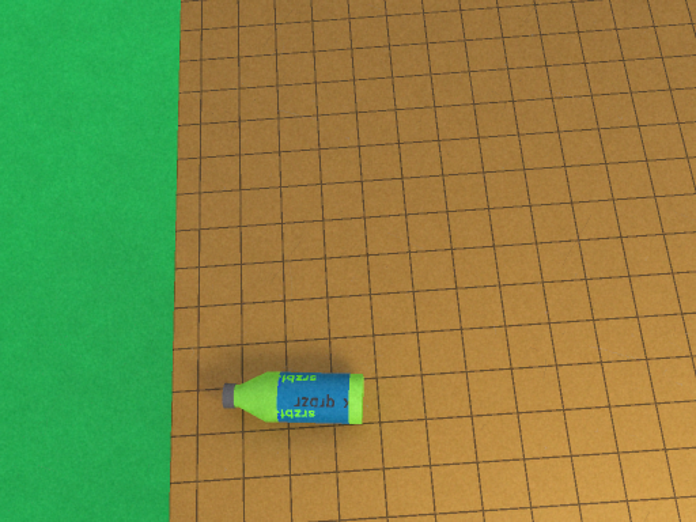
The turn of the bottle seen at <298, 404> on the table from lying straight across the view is 2°.
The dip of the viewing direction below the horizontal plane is 66°.
